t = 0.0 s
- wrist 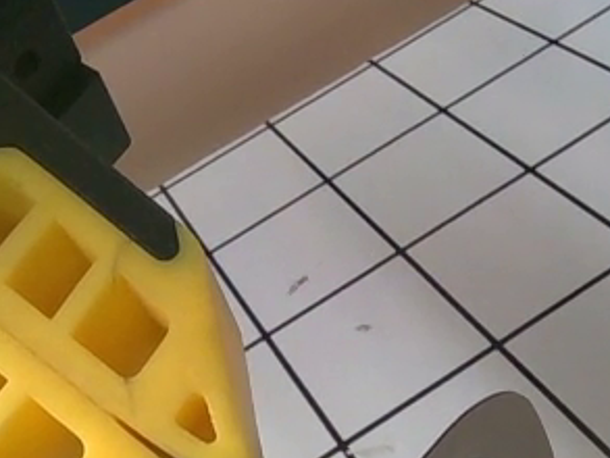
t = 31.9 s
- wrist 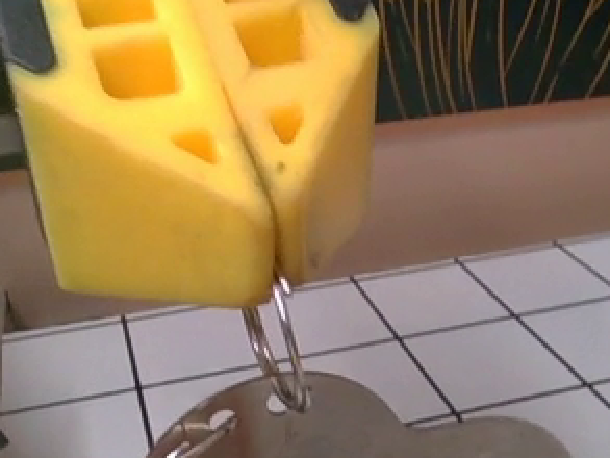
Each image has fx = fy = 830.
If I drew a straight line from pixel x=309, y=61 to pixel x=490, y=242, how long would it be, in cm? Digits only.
75.0
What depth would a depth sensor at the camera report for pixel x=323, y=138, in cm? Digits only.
10.4
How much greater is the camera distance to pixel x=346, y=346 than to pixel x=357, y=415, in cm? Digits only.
51.3
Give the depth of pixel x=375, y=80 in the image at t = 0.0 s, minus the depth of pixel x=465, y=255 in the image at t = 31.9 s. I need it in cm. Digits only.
-16.6
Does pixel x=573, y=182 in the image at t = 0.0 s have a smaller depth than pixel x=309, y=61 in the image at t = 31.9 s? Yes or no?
No.
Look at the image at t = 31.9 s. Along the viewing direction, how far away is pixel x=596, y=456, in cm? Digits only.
50.4
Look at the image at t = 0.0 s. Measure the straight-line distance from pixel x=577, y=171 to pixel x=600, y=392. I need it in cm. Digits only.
16.7
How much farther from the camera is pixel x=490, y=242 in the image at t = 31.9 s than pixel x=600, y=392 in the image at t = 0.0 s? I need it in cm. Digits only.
43.1
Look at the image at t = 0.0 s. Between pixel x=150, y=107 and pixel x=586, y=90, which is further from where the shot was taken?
pixel x=150, y=107
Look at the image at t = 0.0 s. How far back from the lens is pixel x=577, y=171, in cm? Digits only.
52.3
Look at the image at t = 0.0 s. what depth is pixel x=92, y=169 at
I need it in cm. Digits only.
10.9
